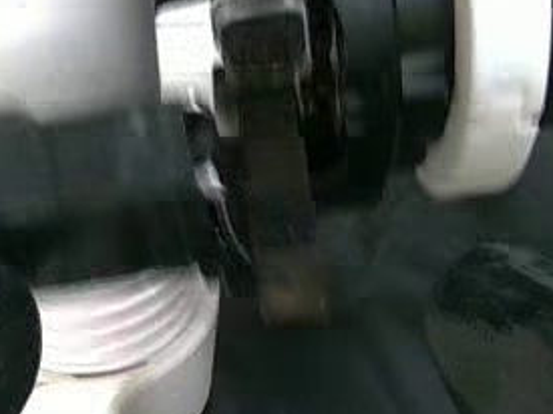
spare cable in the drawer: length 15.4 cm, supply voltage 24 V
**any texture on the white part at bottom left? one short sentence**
It has curved, parallel ridges running across it.

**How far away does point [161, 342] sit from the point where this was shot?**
180 mm.

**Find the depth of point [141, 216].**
113 mm.

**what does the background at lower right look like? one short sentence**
It's a dark, greyish area without clear detail.

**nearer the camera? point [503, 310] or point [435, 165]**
Point [503, 310].

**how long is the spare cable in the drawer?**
15.4 cm

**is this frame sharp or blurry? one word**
Blurry

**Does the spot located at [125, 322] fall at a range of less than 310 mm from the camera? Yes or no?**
Yes.

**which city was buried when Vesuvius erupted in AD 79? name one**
Pompeii

